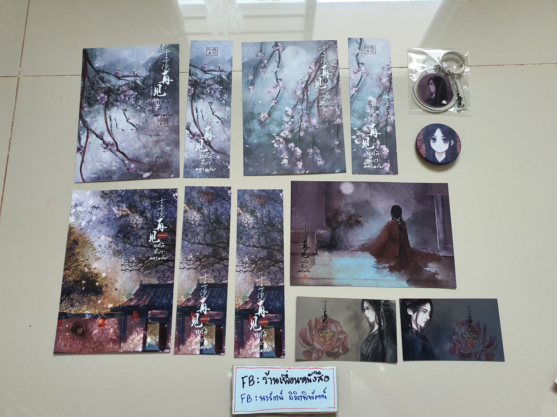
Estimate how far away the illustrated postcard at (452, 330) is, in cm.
37.4
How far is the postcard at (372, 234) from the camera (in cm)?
39.6
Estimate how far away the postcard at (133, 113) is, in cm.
42.7
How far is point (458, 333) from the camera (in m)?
0.37
